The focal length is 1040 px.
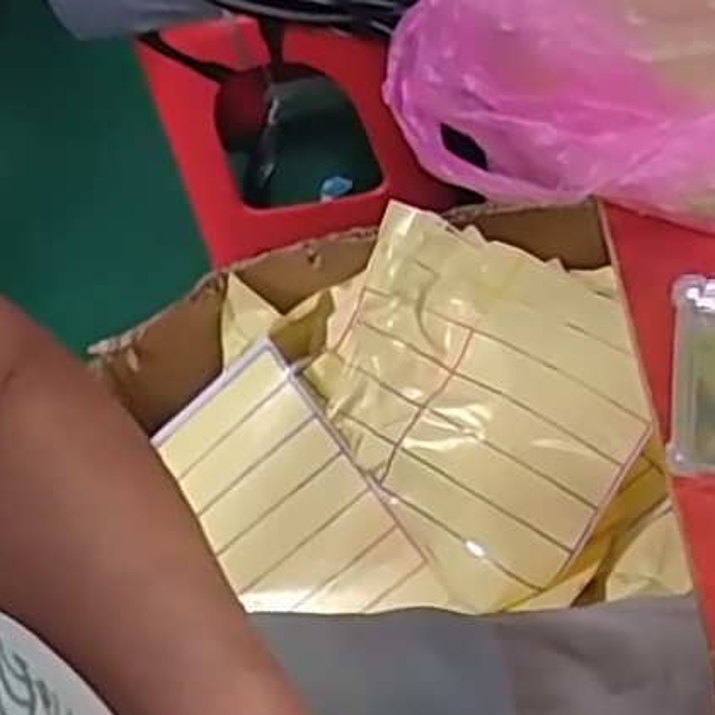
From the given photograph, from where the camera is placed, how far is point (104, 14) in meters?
1.188

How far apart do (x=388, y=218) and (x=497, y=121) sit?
579 millimetres

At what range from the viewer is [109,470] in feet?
1.161

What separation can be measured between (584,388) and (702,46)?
1.563 feet

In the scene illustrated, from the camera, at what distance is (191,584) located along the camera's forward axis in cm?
33.2

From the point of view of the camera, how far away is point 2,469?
338mm

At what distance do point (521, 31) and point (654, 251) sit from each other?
9.7 cm

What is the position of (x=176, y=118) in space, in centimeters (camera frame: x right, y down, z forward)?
(-20.5, -27.6, 130.6)

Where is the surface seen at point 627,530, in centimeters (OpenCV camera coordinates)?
(22.7, 14.5, 84.5)

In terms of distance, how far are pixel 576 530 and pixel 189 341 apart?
44.4 centimetres

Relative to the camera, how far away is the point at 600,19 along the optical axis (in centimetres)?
38.8

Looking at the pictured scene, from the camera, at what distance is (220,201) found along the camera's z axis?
136.7 centimetres

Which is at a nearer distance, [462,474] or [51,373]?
[51,373]

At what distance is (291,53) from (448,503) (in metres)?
0.614

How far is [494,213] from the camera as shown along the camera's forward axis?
0.990m

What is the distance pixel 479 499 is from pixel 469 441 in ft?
0.159

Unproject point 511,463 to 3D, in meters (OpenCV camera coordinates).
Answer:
(0.125, 0.086, 0.826)

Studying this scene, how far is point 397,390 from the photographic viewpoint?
0.898 meters

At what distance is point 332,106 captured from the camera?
1.529 metres
